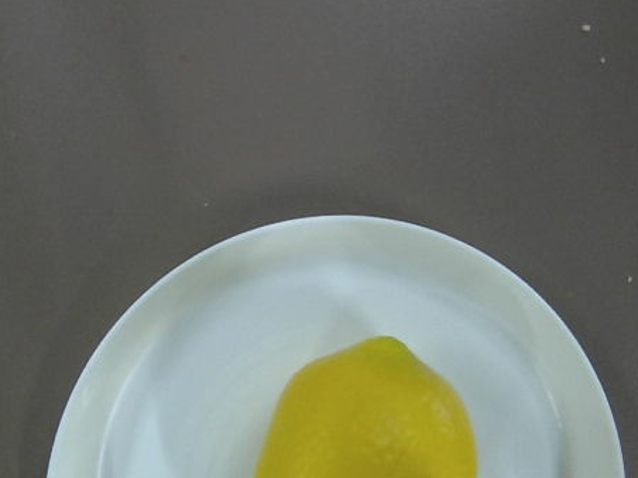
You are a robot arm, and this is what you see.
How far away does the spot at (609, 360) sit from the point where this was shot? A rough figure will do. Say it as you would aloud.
Twenty-two centimetres.
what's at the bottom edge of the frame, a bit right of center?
a lemon
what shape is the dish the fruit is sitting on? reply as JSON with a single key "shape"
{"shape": "round"}
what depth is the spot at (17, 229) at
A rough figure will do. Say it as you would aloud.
Twenty-three centimetres.
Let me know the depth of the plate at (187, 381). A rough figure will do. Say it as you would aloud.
Twenty-three centimetres.
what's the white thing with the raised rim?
a plate
